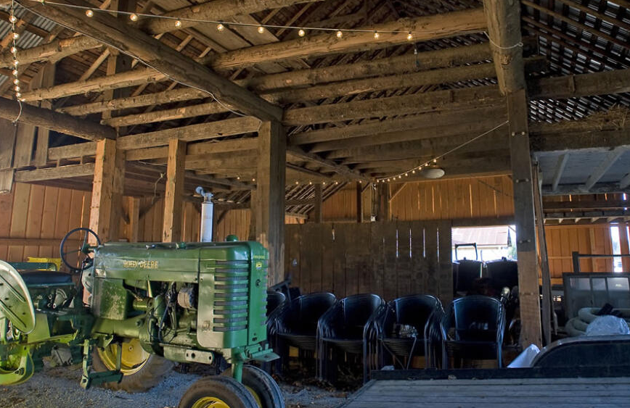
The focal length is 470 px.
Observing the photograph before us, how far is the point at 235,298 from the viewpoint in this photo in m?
3.35

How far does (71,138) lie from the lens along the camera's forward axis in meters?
9.62

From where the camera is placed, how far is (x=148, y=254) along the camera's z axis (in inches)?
149

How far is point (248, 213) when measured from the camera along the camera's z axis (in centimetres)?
1780

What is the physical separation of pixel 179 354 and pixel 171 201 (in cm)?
435

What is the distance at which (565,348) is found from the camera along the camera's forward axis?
265 centimetres

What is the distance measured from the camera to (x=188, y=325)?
3567 mm

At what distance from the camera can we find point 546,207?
13.7 m

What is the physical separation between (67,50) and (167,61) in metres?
1.05

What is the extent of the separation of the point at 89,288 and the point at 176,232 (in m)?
3.21

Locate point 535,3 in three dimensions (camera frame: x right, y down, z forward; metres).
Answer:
(2.56, -2.33, 5.12)

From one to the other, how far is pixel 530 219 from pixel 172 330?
11.3ft

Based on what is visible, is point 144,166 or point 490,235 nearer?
point 144,166

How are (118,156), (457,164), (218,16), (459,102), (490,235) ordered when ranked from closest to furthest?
(218,16) < (459,102) < (118,156) < (457,164) < (490,235)

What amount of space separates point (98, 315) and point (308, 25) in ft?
13.7

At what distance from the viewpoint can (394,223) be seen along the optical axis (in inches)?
368

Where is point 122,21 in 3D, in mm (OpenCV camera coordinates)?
(-1764, -1695, 4438)

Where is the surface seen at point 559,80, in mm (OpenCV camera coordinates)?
(2731, -1382, 4931)

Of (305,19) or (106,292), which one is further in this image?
(305,19)

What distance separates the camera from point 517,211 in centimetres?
469

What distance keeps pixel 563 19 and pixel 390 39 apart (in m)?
2.11

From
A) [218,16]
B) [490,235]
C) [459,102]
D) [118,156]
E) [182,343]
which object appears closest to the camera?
[182,343]

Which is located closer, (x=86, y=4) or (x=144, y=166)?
(x=86, y=4)
